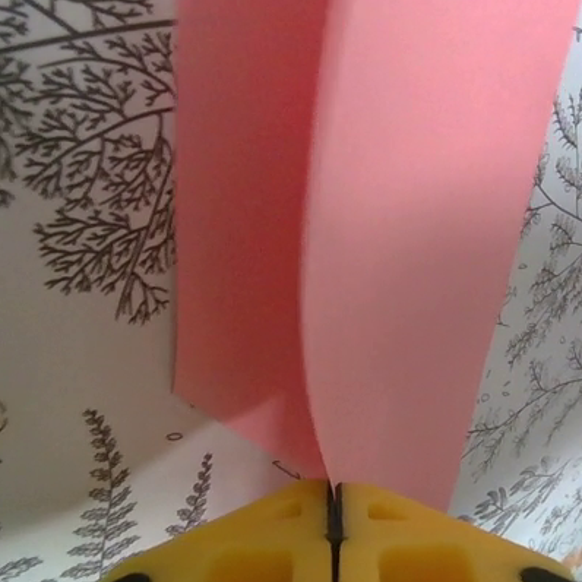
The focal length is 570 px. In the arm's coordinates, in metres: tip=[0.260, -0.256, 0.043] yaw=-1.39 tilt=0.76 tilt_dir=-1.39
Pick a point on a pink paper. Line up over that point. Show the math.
Pink paper: pixel (446, 43)
Going straight down, the gripper lands at: (241, 435)
Offset right in the image ≈ 0.056 m
Offset up in the image ≈ 0.068 m
Image right, in the arm's axes = (cos(yaw), sin(yaw)) = (cos(-1.39), sin(-1.39)) = (0.180, -0.984)
Image up, in the arm's axes = (-sin(yaw), cos(yaw)) = (0.984, 0.180)
Move = offset right × image right + offset up × image up = 0.056 × (0.180, -0.984) + 0.068 × (0.984, 0.180) = (0.077, -0.043) m
New position = tip + move = (0.260, -0.256) + (0.077, -0.043) = (0.337, -0.299) m
Distance to move = √(0.077² + (-0.043)²) = 0.088 m
Already lined up (within 0.02 m)? 0.088 ≥ 0.02, so no
